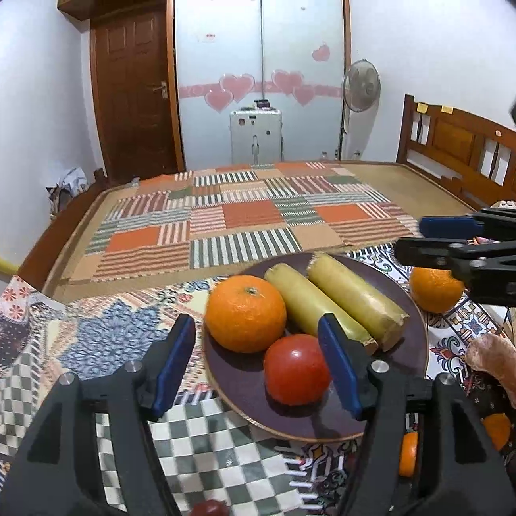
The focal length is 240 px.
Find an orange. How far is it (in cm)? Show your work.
Pixel: (245, 314)
Edge pixels: (207, 304), (285, 324)
Span in the image = √((285 − 207)² + (324 − 304)²) = 81 px
True span ≈ 6.0 cm
Distance from the camera = focal length × true span / span in the image = 240 × 6.0 / 81 = 17.8 cm
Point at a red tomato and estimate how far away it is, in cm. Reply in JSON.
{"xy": [295, 368], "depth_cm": 13.4}
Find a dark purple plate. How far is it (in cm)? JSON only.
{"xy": [236, 375], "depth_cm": 16.6}
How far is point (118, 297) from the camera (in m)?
0.26
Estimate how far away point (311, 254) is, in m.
0.27
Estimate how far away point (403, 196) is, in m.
0.95
